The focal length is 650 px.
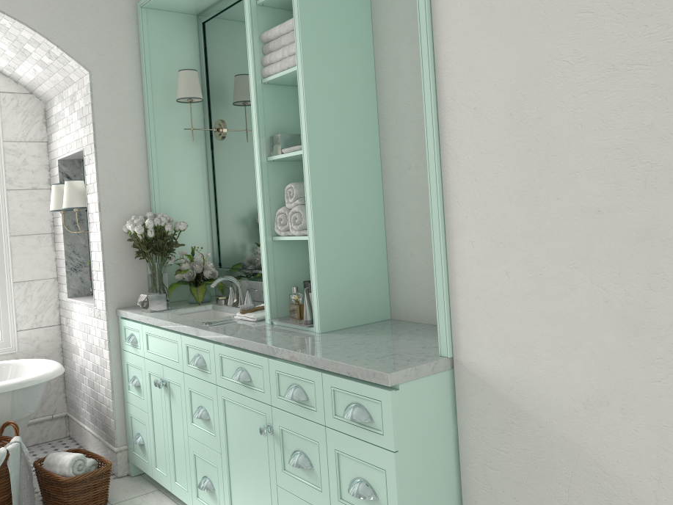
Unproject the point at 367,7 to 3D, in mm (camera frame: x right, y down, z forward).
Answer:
(154, -1224, 3196)

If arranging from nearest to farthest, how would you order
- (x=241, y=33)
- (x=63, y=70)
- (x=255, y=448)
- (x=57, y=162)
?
(x=255, y=448)
(x=241, y=33)
(x=63, y=70)
(x=57, y=162)

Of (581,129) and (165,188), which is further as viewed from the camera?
(165,188)

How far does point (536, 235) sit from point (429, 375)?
65 cm

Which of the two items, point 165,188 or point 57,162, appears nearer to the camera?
point 165,188

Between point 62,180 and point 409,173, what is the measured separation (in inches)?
127

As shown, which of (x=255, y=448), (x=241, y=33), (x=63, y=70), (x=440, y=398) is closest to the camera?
(x=440, y=398)

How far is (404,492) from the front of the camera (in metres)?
2.28

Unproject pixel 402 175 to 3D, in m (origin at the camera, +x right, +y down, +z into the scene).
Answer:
(0.32, -0.37, 3.14)

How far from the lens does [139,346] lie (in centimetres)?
421

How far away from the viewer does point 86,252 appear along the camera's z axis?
5259 mm

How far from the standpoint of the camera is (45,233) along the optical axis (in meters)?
5.33

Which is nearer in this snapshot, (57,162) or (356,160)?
(356,160)

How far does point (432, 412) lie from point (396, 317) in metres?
0.95

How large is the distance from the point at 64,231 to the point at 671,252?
459cm

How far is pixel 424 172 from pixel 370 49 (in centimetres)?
71

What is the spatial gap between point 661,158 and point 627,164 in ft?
0.32

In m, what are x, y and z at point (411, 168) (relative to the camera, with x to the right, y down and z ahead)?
(0.36, -0.40, 3.09)

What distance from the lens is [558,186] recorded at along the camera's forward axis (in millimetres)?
1971

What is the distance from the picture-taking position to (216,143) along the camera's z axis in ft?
15.4

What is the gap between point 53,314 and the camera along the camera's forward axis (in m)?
5.38

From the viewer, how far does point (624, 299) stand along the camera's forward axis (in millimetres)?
1837

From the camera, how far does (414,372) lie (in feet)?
7.53
